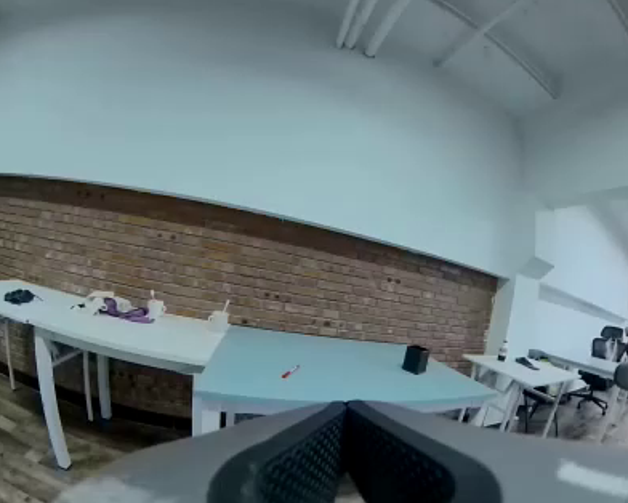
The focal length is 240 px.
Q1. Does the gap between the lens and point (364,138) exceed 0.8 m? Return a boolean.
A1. true

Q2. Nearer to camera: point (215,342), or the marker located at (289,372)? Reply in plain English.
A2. Closer: the marker located at (289,372)

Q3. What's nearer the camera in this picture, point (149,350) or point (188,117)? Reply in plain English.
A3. Point (149,350).

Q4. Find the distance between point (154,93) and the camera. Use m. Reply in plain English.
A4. Roughly 1.19 m from the viewpoint.

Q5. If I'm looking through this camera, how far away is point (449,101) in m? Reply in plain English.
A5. Looks like 1.60 m.

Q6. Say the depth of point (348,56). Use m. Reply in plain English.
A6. Close to 1.44 m.

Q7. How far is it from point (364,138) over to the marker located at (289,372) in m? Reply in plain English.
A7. 1.35 m or so.

